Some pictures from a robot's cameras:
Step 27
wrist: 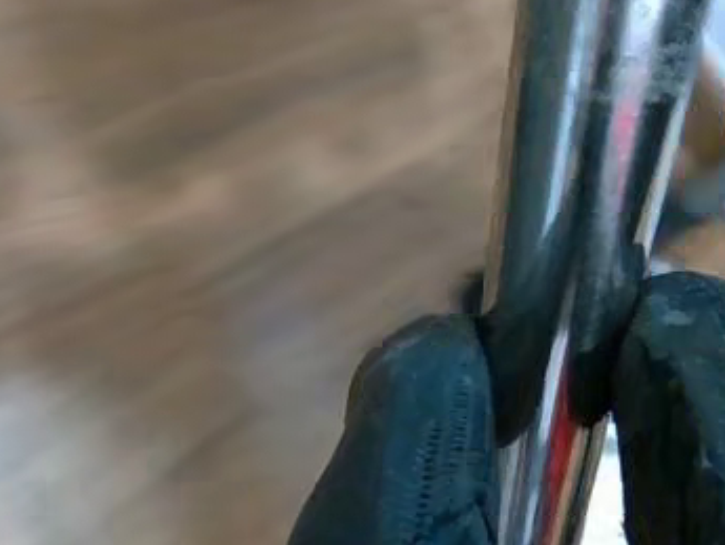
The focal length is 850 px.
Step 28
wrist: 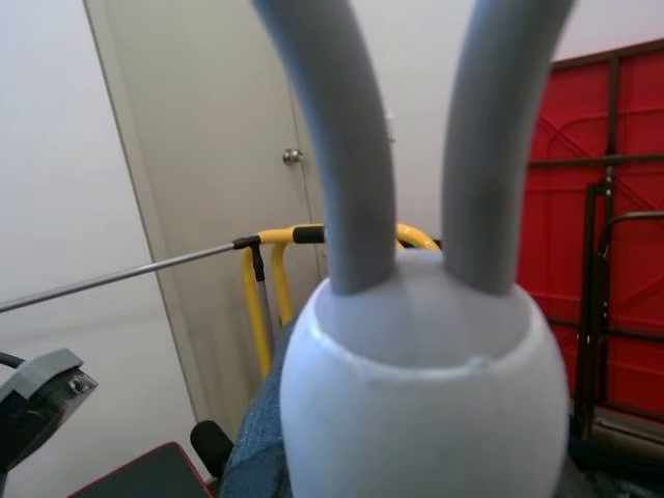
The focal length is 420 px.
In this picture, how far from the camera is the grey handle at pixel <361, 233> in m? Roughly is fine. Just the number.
0.06
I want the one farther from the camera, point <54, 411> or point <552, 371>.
point <54, 411>
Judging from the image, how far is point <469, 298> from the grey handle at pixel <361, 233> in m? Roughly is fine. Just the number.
0.02
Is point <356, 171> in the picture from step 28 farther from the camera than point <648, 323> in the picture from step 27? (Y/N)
N
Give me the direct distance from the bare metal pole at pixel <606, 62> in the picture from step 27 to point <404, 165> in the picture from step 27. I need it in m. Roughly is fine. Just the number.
0.52
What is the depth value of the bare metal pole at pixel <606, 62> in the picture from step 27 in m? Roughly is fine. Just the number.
0.08
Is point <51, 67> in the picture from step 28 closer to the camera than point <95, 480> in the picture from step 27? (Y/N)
N
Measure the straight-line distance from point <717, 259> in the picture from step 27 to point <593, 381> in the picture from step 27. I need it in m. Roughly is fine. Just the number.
0.58
